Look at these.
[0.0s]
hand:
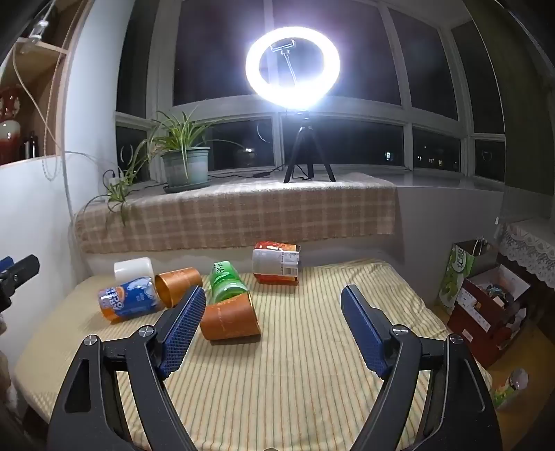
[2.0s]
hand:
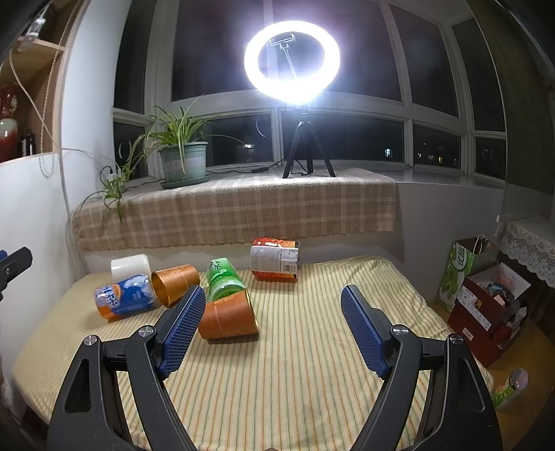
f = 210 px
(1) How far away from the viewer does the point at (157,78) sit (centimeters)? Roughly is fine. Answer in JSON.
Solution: {"answer_cm": 89}
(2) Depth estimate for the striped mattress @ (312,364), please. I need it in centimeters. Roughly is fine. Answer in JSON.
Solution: {"answer_cm": 24}
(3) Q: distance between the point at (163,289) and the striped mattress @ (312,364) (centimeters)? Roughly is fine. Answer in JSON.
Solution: {"answer_cm": 31}
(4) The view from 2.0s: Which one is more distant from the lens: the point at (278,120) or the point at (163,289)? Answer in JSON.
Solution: {"answer": "point at (278,120)"}
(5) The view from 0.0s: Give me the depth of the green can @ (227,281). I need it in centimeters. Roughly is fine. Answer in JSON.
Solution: {"answer_cm": 34}
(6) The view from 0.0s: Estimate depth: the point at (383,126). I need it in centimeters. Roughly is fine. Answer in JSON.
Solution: {"answer_cm": 114}
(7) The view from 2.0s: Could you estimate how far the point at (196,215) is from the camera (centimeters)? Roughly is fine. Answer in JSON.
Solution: {"answer_cm": 46}
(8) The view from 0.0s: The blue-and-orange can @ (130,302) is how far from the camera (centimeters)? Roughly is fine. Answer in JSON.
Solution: {"answer_cm": 32}
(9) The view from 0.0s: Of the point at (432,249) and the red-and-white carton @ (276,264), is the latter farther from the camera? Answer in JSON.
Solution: {"answer": false}
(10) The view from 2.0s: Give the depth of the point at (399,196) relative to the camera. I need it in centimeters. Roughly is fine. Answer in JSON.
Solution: {"answer_cm": 47}
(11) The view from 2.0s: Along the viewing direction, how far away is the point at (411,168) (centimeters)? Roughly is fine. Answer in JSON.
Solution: {"answer_cm": 118}
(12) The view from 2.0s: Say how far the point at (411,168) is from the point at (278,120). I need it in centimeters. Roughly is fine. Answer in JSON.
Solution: {"answer_cm": 93}
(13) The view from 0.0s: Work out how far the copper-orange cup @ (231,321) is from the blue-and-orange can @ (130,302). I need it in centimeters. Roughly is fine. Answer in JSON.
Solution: {"answer_cm": 21}
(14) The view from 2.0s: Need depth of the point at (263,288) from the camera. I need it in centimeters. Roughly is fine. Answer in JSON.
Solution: {"answer_cm": 41}
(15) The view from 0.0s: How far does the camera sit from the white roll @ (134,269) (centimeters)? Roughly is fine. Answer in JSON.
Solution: {"answer_cm": 40}
